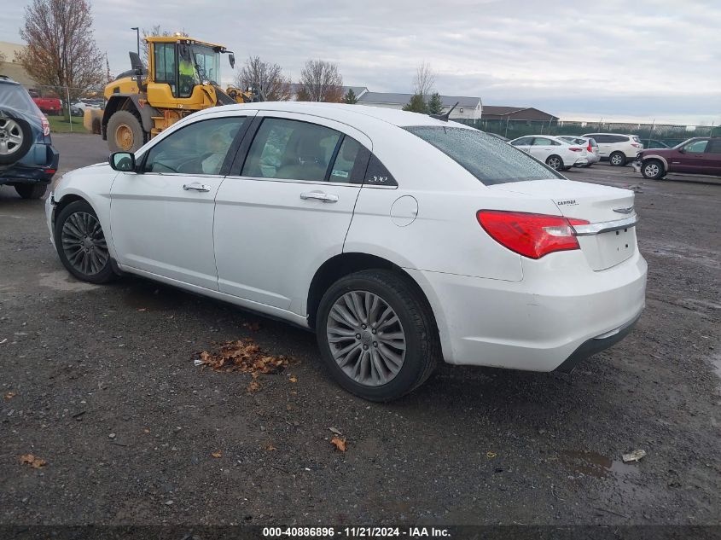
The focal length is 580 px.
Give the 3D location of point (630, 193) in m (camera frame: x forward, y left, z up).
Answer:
(3.53, -1.63, 0.46)

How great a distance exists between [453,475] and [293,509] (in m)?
0.80

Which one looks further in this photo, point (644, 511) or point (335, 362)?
point (335, 362)

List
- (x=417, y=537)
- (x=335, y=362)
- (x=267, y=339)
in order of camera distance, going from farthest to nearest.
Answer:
(x=267, y=339) → (x=335, y=362) → (x=417, y=537)

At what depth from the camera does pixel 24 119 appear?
7777mm

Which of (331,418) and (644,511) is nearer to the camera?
(644,511)

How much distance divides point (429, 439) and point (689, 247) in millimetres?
7360

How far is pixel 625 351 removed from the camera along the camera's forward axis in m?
4.48

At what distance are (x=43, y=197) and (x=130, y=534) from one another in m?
9.38

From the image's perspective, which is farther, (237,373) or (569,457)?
(237,373)

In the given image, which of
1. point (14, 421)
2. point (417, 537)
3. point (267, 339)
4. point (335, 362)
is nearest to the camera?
point (417, 537)

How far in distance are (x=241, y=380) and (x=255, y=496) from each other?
3.79ft

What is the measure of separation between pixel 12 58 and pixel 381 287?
266ft

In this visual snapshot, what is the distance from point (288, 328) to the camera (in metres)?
4.57

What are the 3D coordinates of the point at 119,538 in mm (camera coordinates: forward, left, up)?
(2281, 940, -1050)

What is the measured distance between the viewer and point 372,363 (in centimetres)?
342

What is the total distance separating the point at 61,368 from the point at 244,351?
3.70 feet

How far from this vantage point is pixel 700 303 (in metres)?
5.84

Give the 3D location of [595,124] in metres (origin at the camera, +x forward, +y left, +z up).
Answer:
(40.97, -16.52, 10.18)

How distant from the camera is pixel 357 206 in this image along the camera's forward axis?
3359 mm

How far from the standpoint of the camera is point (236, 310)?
4.85 meters

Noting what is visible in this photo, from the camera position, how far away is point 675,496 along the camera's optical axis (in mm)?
2750

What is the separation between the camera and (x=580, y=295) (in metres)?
2.92
